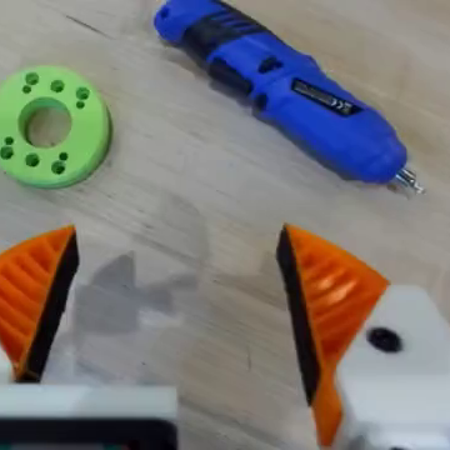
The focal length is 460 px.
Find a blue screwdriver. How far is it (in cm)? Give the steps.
Position in the image: (281, 91)
Edge pixels: (271, 124), (315, 64)
Span in pixels = sqrt((315 - 271)^2 + (124 - 64)^2) = 74 px
True span: about 5.1 cm
Depth = focal length * true span / span in pixels = 460 * 5.1 / 74 = 31.7 cm
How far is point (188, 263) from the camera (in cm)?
33.5
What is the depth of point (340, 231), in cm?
34.0
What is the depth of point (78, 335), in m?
0.326
